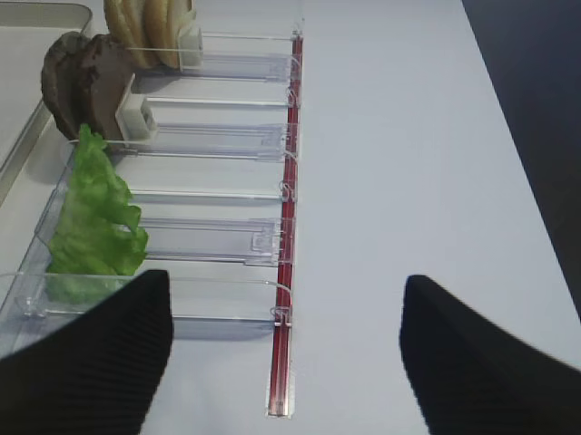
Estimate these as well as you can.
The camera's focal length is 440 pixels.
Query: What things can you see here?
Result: I can see a clear slotted rack, a green leafy piece, brown patty-like pieces, tan bread-like pieces, a white surface and two dark gripper fingertips.
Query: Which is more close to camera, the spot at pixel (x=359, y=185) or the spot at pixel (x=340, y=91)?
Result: the spot at pixel (x=359, y=185)
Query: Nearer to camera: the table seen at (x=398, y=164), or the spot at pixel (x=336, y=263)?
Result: the spot at pixel (x=336, y=263)
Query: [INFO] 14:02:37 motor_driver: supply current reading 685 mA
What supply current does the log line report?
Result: The log line reports a supply current of 685 mA.
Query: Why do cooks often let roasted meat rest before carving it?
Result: Resting helps the meat hold on to its juices, so less runs out when it is cut.
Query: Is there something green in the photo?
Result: Yes, there is a green leafy piece on the left side.
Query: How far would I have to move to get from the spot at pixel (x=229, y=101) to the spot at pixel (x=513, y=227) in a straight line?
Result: 27.5 centimeters
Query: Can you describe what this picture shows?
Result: A clear rack with slots stands on a white surface, holding what look like pretend sandwich pieces along its left side, with dark gripper fingers at the bottom of the view.
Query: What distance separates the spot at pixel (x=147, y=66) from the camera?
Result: 43.2 centimeters
